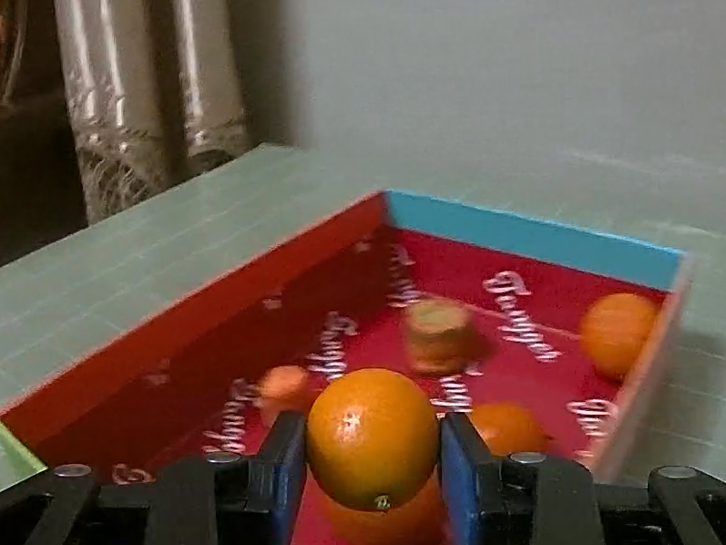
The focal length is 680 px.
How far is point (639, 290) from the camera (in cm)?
29.1
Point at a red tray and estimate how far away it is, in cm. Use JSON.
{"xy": [164, 393], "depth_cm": 26.0}
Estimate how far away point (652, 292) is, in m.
0.287
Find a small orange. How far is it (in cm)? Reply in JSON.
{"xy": [372, 438], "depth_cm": 11.8}
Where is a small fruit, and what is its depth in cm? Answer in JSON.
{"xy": [508, 430], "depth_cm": 22.8}
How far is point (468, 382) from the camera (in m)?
0.298
